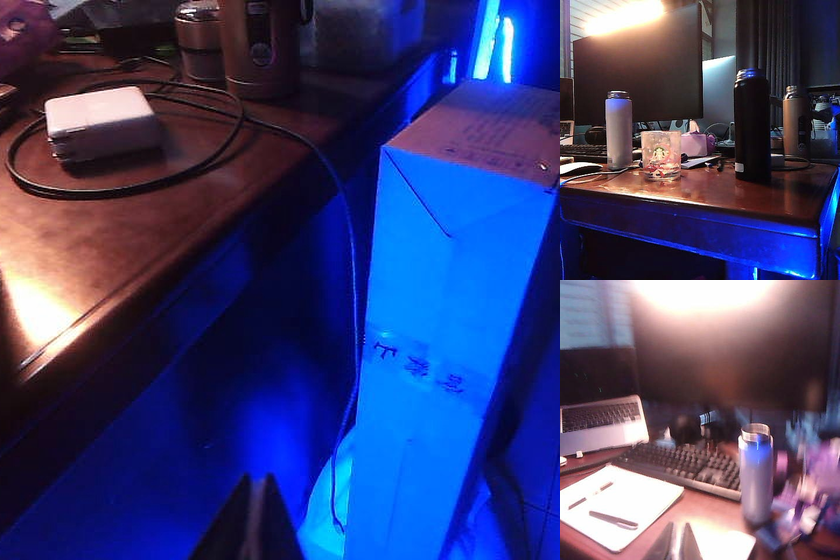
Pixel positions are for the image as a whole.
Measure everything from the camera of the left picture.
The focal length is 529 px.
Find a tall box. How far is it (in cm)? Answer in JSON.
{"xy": [475, 293], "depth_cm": 37.0}
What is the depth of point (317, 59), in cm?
56.5
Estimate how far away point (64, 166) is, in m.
0.402
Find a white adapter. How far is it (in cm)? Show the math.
Pixel: (103, 123)
Endpoints: (48, 136), (157, 114)
Size in pixels = sqrt((157 - 48)^2 + (136 - 114)^2) = 111 px
Physical size ≈ 7.9 cm
Depth = focal length * physical size / size in pixels = 529 * 7.9 / 111 = 37.6 cm
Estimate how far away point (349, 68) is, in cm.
55.9
